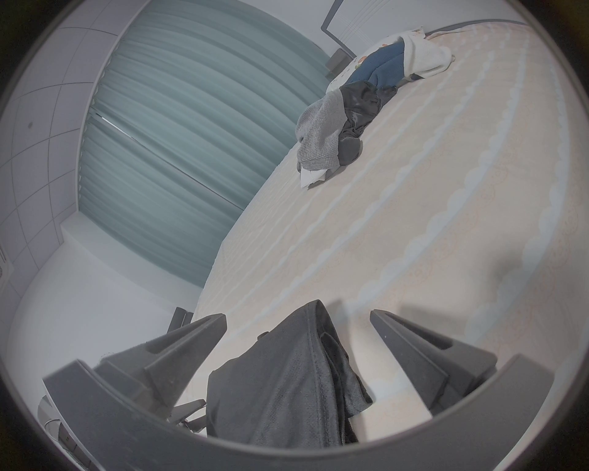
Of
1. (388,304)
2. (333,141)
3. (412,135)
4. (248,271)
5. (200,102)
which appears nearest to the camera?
(388,304)

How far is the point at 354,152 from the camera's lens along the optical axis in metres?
0.264

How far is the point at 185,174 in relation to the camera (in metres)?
1.356

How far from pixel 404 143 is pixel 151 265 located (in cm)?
296.9

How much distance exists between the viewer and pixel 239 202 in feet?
5.249

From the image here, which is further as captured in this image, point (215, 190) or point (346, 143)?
point (215, 190)

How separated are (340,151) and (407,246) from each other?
0.716 ft

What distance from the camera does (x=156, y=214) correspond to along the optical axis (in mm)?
1533

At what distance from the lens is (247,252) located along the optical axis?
0.524 m

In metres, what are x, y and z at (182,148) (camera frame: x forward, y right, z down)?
(1.209, -1.065, -0.838)

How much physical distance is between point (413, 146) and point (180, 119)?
1774 millimetres

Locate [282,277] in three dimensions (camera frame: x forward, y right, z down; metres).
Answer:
(0.265, -0.021, 0.070)

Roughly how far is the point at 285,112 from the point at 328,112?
1.242 metres

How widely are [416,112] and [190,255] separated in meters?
2.426

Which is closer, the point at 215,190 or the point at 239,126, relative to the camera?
the point at 239,126

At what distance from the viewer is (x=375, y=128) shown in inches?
10.34

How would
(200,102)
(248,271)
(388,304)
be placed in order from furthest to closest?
(200,102) > (248,271) > (388,304)

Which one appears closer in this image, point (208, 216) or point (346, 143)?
point (346, 143)

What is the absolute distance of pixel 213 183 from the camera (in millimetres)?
1449

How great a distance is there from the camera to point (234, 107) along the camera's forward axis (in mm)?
1092

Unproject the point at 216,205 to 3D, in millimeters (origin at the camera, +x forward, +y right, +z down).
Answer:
(1582, -836, -327)

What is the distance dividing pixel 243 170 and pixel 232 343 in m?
1.468

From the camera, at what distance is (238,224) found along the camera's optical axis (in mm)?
1114
